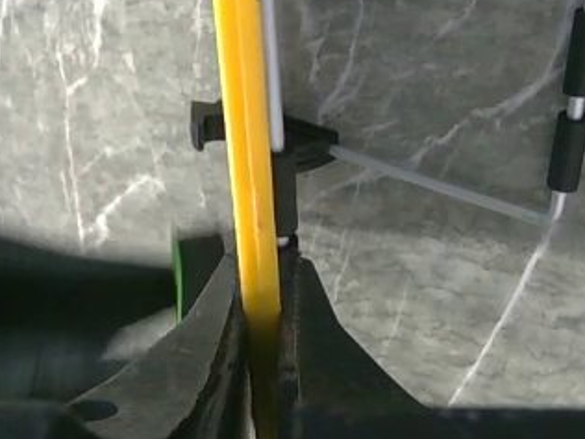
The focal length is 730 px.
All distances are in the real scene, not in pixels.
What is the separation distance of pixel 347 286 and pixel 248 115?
26.0 cm

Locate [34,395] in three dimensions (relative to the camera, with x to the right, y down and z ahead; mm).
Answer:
(-66, 45, 190)

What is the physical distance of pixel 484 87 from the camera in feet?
0.838

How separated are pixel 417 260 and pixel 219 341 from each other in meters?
0.226

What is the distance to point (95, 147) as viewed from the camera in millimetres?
454

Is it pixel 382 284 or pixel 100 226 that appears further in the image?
pixel 100 226

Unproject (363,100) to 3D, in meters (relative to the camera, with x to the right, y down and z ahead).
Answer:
(0.029, -0.048, 0.294)

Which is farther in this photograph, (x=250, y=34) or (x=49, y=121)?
(x=49, y=121)

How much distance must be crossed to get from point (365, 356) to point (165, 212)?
0.352 m

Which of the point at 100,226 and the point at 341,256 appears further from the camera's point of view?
the point at 100,226

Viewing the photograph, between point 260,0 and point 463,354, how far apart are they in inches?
10.11

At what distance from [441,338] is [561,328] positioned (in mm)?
60

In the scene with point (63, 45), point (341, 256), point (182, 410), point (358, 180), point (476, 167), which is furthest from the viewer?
point (63, 45)

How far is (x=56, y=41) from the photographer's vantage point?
0.429m

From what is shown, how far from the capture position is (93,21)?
39.5 centimetres

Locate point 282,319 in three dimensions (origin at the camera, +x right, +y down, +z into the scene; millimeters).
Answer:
(-1, 15, 110)

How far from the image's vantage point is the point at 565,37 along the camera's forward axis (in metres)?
0.228

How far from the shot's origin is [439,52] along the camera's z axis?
10.28 inches

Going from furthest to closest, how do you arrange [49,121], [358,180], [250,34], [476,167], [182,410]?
1. [49,121]
2. [358,180]
3. [476,167]
4. [250,34]
5. [182,410]

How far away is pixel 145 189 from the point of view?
43.7 cm

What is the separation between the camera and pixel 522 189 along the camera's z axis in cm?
26.5

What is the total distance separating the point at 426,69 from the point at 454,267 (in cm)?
8.5

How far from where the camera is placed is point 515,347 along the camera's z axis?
0.989 ft
